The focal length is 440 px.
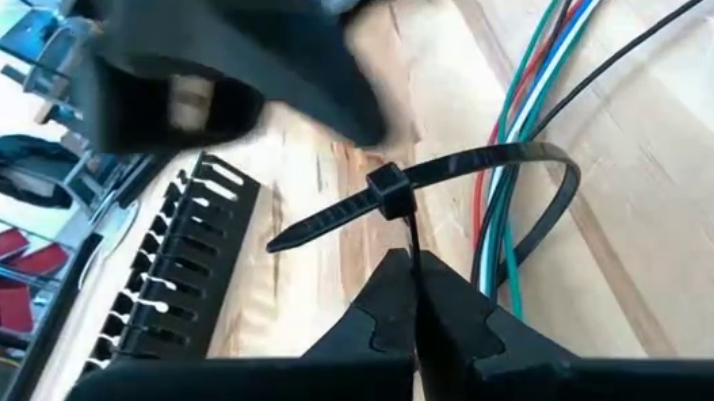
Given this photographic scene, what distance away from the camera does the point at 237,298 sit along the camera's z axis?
26.8cm

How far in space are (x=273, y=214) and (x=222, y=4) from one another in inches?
7.66

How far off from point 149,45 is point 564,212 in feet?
0.43

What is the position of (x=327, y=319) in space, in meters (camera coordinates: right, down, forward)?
(-0.013, 0.053, 0.198)

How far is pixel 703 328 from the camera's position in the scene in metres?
0.10

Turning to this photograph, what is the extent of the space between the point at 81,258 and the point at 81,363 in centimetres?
23.7

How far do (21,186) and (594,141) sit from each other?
3724 millimetres

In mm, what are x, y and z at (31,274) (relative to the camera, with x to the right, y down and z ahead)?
(-2289, 520, 3181)

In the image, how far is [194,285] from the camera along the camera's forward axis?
0.886 feet

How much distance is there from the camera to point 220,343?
25.9 cm

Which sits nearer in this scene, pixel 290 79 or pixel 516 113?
pixel 290 79

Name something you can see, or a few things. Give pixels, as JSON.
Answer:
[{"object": "ziptie", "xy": [484, 163]}, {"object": "cables", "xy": [543, 68]}]

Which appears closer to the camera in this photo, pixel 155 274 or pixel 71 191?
pixel 155 274

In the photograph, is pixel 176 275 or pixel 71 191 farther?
pixel 71 191

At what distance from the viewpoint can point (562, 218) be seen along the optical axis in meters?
0.14

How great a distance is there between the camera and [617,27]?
15.3 cm

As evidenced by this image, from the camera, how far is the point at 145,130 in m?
0.15

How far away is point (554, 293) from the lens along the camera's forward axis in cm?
12.7
